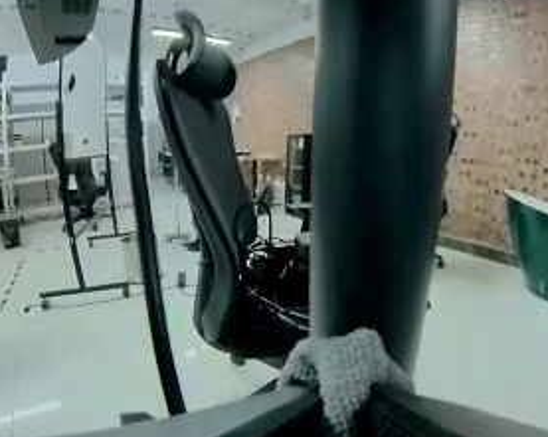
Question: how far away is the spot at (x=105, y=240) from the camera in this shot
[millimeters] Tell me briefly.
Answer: The distance from the camera to the spot at (x=105, y=240) is 2874 mm.

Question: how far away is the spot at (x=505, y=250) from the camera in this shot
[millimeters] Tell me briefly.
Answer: The distance from the camera to the spot at (x=505, y=250) is 2099 mm.

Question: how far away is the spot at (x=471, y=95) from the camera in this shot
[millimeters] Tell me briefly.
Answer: The distance from the camera to the spot at (x=471, y=95) is 2204 mm.

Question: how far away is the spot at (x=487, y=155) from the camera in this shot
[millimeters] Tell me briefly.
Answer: The distance from the camera to the spot at (x=487, y=155) is 2156 mm.

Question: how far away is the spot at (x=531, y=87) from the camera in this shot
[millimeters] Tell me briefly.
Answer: The distance from the camera to the spot at (x=531, y=87) is 1765 mm.

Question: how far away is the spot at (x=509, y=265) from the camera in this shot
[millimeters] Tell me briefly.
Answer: The distance from the camera to the spot at (x=509, y=265) is 2045 mm.

